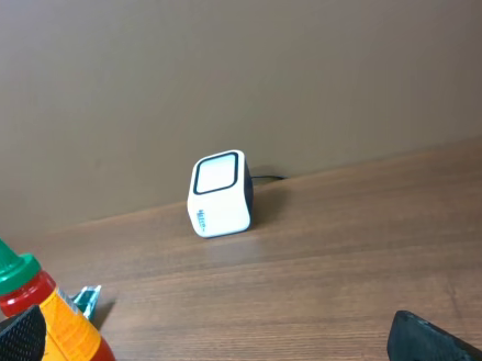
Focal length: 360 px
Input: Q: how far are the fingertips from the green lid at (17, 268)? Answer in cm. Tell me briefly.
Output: About 25.0 centimeters straight-line.
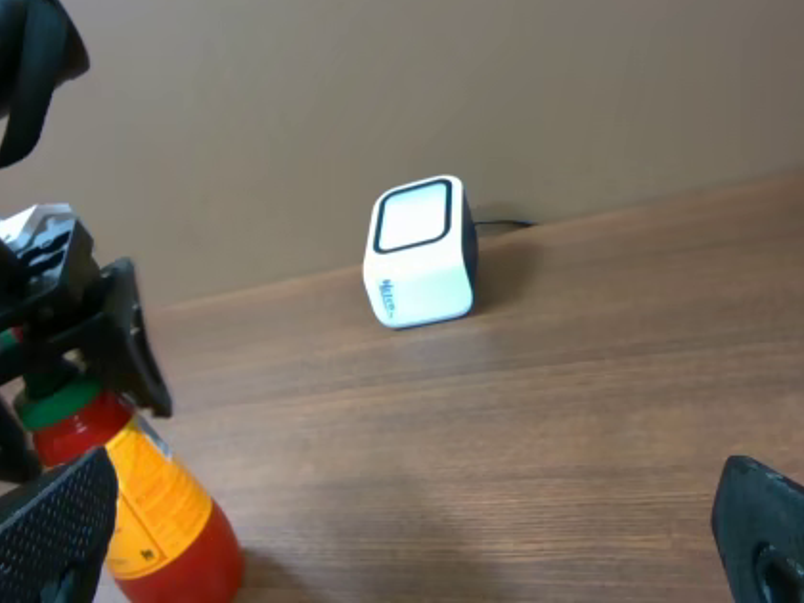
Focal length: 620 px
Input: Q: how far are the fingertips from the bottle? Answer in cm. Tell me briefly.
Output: About 27.1 centimeters straight-line.
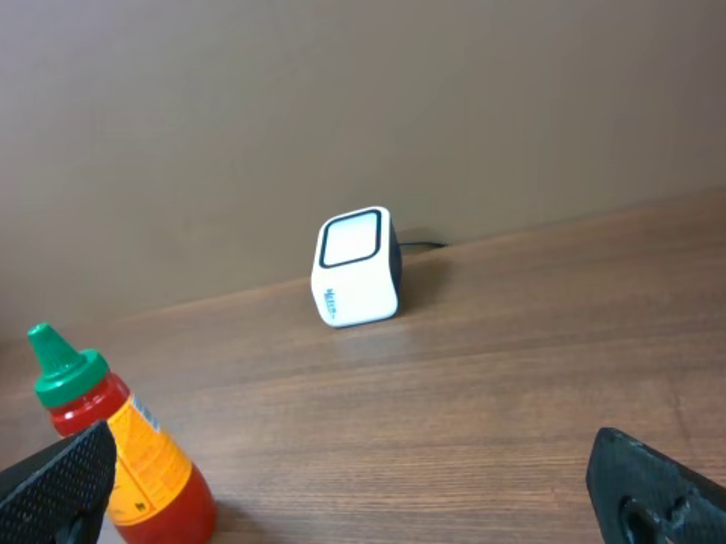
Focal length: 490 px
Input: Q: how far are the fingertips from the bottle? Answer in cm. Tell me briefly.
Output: About 27.0 centimeters straight-line.
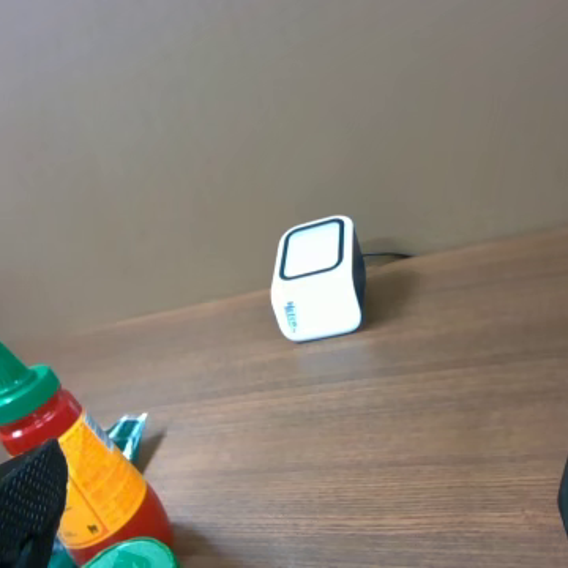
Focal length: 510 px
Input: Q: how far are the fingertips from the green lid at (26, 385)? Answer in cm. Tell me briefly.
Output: About 25.1 centimeters straight-line.
